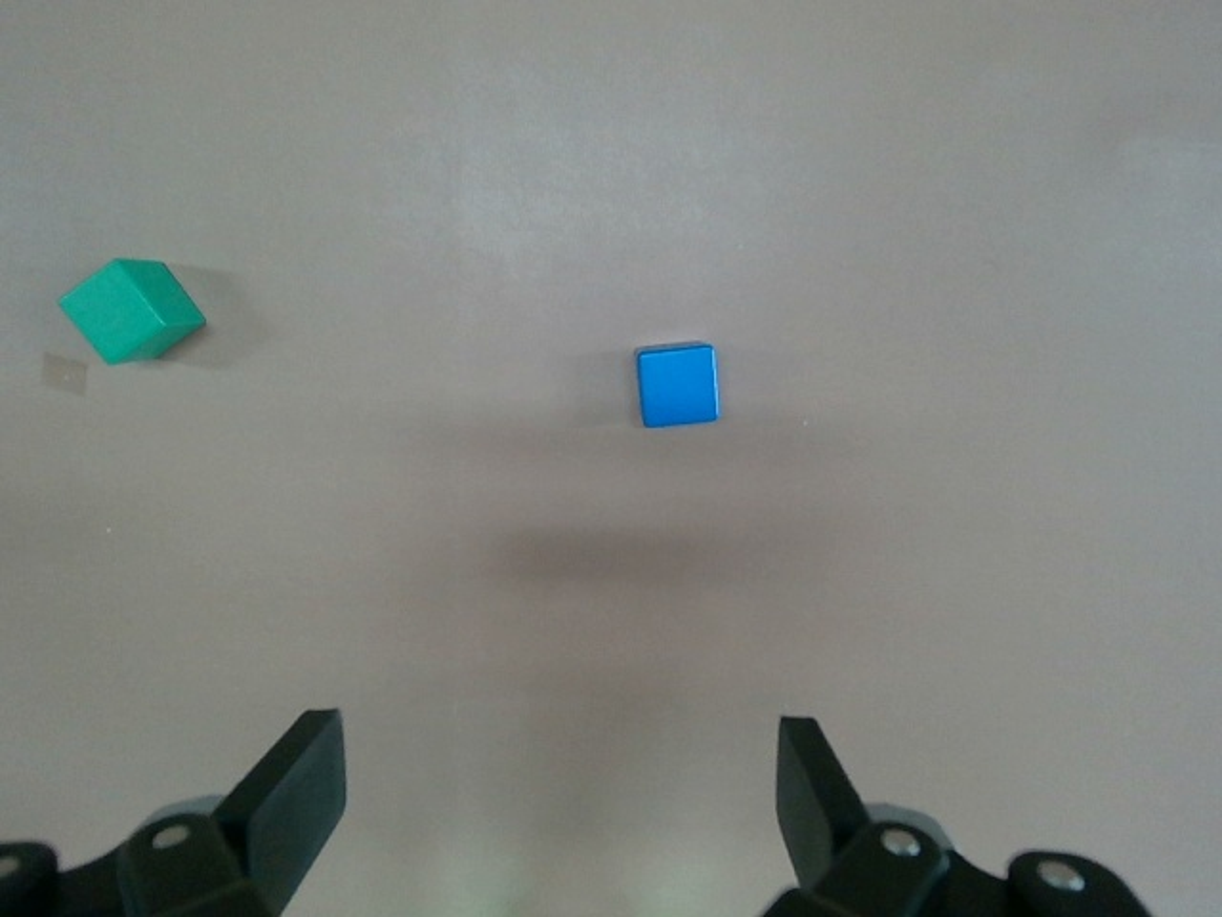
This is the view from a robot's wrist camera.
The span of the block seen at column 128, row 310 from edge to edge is 2.6 in.
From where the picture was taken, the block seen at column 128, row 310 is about 18.0 in away.
